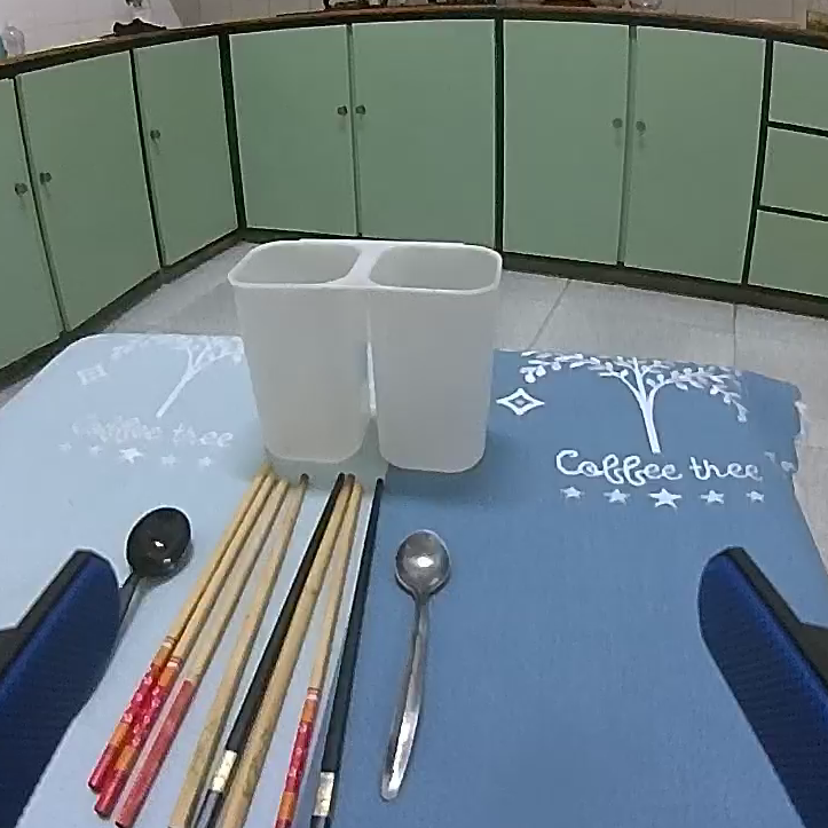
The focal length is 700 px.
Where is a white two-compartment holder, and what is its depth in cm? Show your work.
Position in the image: (328, 314)
Edges: (244, 343), (491, 360)
Size in pixels = √((491 − 244)² + (360 − 343)²) = 248 px
Physical size ≈ 14.0 cm
Depth = focal length × physical size ÷ size in pixels = 700 × 14.0 ÷ 248 = 39.5 cm
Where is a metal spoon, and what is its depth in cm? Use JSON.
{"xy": [423, 567], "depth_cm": 34.3}
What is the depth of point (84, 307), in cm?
174.1
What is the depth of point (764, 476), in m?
0.398
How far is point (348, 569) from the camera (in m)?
0.351
